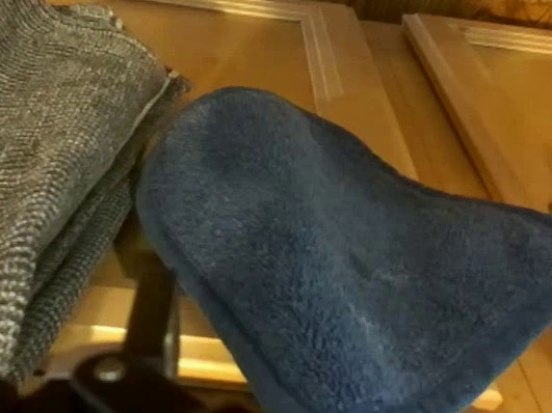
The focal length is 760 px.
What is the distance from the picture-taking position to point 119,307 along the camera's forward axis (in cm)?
29.8

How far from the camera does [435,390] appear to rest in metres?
0.235

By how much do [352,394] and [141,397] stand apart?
5.30 inches

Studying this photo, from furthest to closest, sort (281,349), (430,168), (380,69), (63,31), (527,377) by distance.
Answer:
(380,69) → (430,168) → (63,31) → (527,377) → (281,349)

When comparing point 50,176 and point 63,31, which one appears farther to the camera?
point 63,31

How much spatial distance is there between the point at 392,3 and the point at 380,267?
0.609m

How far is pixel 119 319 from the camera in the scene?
292 mm

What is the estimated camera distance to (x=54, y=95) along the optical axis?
355 mm

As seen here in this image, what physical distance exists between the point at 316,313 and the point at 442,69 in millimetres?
416

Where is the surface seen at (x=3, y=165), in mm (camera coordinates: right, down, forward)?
(-110, -16, 304)

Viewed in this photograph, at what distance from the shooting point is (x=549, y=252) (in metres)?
0.285

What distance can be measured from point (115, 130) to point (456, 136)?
0.281 m

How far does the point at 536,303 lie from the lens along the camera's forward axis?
10.44 inches

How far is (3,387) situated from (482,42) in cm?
71.0

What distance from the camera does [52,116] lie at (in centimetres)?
33.4

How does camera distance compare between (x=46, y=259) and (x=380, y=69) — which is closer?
(x=46, y=259)

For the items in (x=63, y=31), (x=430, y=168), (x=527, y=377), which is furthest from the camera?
(x=430, y=168)

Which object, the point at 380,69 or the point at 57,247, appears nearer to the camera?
the point at 57,247

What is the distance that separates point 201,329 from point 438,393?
96 mm

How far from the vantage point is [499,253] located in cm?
29.1

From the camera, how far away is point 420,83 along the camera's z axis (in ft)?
2.080

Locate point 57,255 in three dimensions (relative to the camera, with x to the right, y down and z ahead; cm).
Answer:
(-8.2, 1.8, 28.1)

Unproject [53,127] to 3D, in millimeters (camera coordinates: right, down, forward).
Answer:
(-96, -34, 325)
